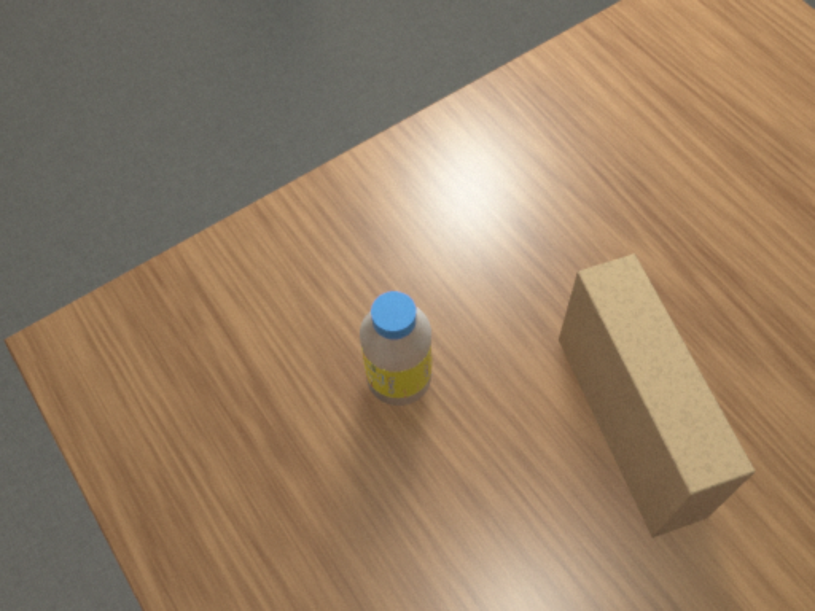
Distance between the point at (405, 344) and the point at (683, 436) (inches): 7in
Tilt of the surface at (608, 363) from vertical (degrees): 0°
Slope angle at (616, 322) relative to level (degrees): 1°
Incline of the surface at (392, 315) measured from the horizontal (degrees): 0°
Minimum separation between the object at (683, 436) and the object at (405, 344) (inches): 4in
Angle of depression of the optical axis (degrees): 61°
